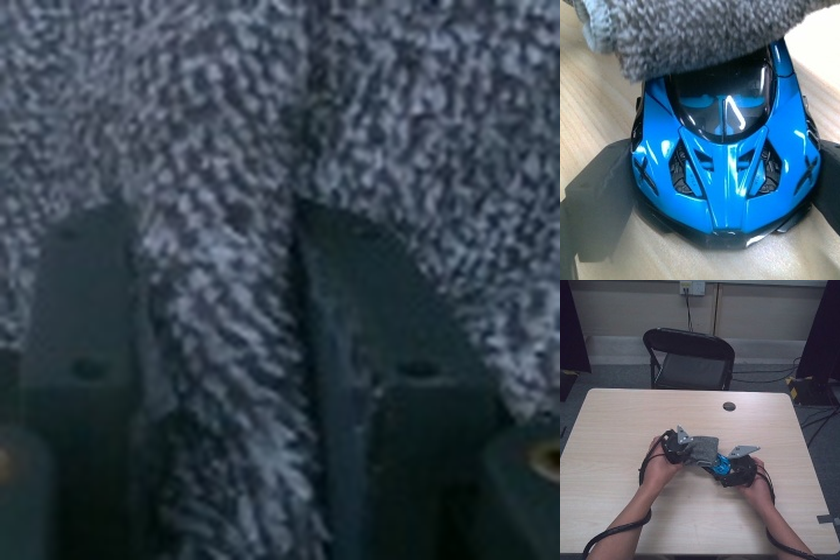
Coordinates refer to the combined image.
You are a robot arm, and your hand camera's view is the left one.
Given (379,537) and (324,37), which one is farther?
(324,37)

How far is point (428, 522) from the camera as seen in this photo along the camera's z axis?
0.08m

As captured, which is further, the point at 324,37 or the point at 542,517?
the point at 324,37

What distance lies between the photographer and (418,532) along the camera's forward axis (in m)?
0.08

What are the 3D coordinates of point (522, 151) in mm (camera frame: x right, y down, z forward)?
(21, -12, 99)

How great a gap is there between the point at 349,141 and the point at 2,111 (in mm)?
40

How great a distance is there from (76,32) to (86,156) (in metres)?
0.02

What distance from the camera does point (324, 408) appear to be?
8.5 centimetres

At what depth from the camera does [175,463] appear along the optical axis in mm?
86

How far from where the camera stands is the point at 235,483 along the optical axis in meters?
0.08

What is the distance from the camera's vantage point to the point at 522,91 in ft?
0.33

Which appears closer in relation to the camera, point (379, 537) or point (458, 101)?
point (379, 537)

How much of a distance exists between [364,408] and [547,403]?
26mm

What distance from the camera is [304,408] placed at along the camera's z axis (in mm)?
87

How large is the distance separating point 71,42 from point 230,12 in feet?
0.08

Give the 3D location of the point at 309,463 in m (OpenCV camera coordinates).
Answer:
(0.002, 0.014, 0.085)

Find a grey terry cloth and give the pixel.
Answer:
(517, 81)

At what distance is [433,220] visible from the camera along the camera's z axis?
0.10m
